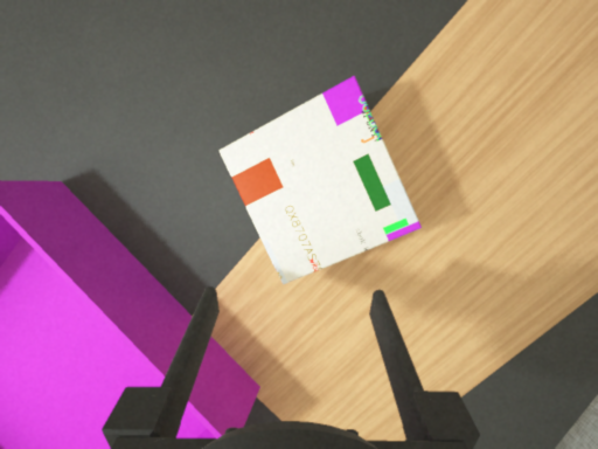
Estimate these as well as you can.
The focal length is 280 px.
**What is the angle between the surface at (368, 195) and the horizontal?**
0 degrees

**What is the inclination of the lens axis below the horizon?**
78 degrees

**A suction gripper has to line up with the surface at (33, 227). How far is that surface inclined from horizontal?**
90 degrees

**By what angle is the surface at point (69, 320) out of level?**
0 degrees

